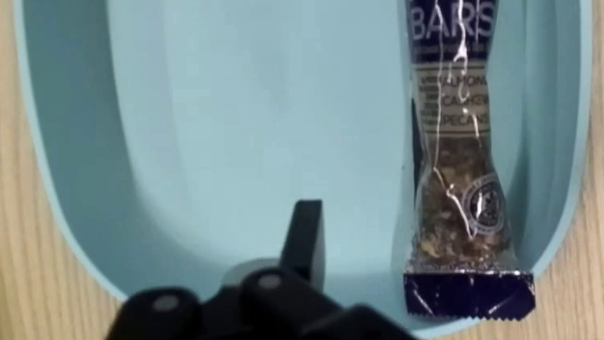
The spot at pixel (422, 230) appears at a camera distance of 8.0 inches.
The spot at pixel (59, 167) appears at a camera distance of 8.6 inches.
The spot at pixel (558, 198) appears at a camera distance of 7.4 inches.
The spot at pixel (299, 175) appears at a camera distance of 9.2 inches.
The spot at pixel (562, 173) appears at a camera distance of 7.4 inches.
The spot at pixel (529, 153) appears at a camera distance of 8.2 inches.
